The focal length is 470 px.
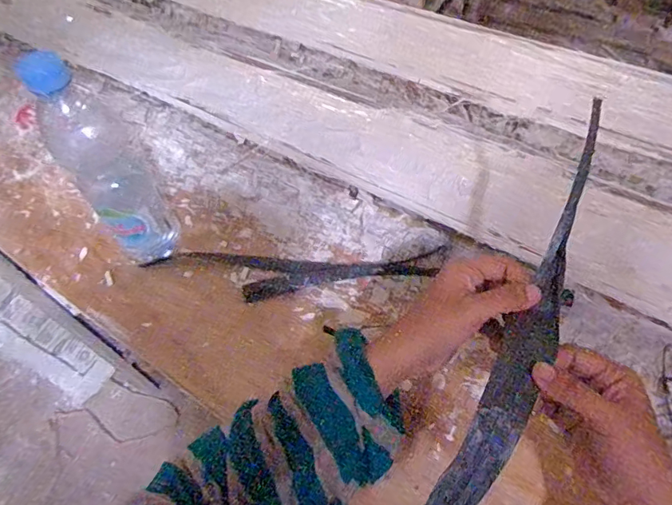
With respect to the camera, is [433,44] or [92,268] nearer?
[92,268]

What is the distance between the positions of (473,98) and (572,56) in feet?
0.53

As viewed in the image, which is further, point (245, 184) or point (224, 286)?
point (245, 184)

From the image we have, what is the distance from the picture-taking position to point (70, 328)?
1.45 meters

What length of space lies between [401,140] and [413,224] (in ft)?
0.32

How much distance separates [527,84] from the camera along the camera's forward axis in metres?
0.58

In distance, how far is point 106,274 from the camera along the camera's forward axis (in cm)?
53.3

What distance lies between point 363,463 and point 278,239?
26.4 cm

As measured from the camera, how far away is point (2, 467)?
1275mm

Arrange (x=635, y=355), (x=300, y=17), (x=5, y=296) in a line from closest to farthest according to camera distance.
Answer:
(x=635, y=355) < (x=300, y=17) < (x=5, y=296)

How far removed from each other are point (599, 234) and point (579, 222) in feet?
0.07

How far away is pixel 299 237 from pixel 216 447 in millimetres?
249

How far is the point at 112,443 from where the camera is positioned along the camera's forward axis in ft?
4.06

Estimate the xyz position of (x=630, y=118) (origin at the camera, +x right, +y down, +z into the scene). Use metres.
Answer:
(0.337, -0.153, 0.533)

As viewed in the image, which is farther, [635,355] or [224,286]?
[224,286]

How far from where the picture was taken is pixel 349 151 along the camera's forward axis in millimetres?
548

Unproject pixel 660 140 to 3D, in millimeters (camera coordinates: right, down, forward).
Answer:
(359, -124, 516)

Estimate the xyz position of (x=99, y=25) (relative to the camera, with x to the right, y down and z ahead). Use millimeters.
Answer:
(-382, -367, 753)

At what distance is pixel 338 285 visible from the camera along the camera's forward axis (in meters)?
0.50

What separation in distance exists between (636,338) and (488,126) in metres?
0.30

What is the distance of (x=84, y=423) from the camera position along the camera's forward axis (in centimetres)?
129.2

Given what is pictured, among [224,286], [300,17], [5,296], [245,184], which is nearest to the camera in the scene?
[224,286]

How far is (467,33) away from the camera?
2.066 feet
